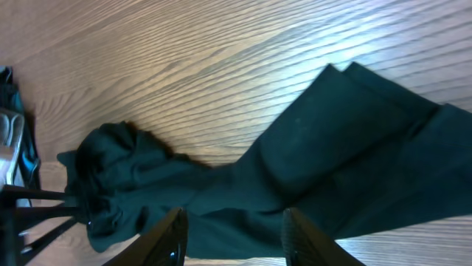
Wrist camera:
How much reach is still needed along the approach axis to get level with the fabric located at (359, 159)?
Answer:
5.2 inches
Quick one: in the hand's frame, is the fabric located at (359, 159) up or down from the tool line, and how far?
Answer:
Down by 2.0 inches
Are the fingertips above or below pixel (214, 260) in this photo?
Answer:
Above
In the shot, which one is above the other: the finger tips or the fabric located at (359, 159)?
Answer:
The fabric located at (359, 159)
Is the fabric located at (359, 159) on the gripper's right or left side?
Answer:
Right
